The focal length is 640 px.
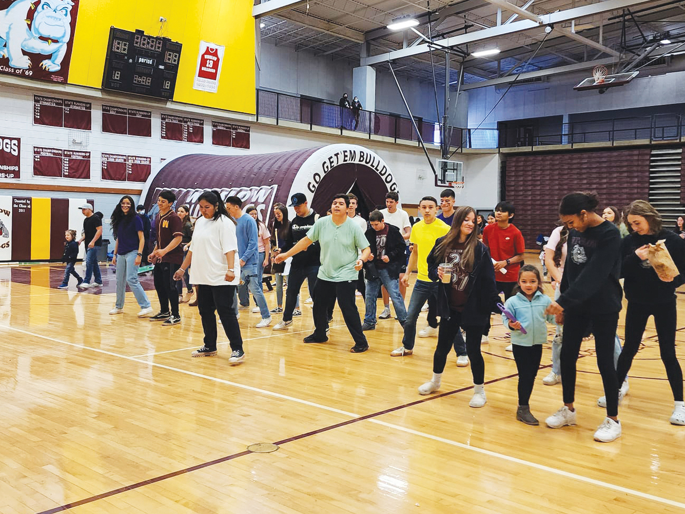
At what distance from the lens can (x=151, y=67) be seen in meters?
18.5

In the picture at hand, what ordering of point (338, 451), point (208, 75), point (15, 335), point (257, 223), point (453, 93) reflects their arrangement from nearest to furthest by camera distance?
point (338, 451), point (15, 335), point (257, 223), point (208, 75), point (453, 93)

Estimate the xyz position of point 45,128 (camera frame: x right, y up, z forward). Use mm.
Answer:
(-8178, 3540, 17486)

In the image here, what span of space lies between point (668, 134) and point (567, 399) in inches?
990

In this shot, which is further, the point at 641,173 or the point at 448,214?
the point at 641,173

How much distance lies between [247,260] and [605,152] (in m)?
21.9

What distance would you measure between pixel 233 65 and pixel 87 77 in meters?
4.57

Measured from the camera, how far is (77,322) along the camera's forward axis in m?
8.36

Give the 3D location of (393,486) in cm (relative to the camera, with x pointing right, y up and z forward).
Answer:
(26, -118, 327)

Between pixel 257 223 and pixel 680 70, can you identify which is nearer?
pixel 257 223

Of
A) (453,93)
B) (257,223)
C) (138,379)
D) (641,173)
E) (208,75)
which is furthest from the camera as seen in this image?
(453,93)

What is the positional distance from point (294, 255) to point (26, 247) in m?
12.6

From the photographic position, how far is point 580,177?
26.4m

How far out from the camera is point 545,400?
5000mm

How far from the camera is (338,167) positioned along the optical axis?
49.7 ft

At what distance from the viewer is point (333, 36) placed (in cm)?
2548

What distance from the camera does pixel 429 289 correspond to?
6300mm

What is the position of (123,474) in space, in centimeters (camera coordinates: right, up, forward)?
(-116, -115, 337)

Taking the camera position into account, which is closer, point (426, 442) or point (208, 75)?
point (426, 442)

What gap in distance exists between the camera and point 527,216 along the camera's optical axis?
1100 inches

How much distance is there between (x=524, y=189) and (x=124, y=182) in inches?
672

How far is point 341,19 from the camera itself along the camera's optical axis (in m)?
22.9

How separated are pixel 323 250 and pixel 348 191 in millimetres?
8605
